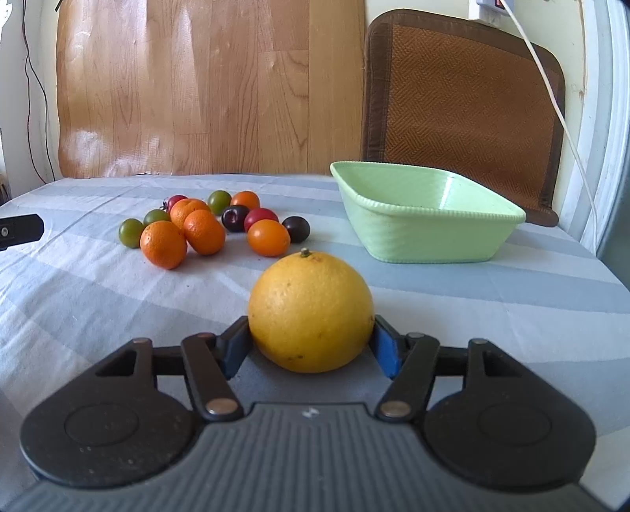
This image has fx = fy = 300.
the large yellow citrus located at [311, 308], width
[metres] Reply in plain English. The physical width of the large yellow citrus located at [311, 308] comes out to 0.052 metres.
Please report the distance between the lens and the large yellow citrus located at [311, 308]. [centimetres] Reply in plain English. The large yellow citrus located at [311, 308] has a depth from the camera of 10.7 centimetres.
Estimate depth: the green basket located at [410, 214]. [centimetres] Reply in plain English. The green basket located at [410, 214] has a depth from the camera of 19.8 centimetres.
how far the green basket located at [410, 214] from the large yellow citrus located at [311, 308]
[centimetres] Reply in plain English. The real-world distance between the green basket located at [410, 214] and the large yellow citrus located at [311, 308] is approximately 12.5 centimetres.
